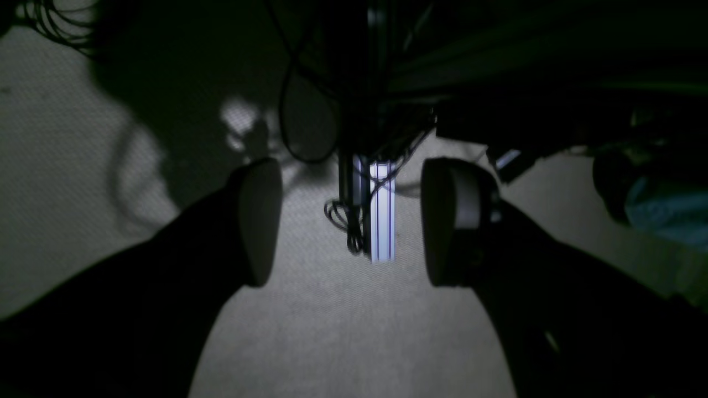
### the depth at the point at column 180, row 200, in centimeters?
Around 65.0cm

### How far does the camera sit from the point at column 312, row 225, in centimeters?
Around 73.7cm

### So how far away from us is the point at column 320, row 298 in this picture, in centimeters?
Around 79.6cm

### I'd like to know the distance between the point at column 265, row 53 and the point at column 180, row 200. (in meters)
Around 0.362m

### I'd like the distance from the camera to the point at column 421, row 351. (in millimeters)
Around 924mm

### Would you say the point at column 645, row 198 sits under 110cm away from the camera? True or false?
True

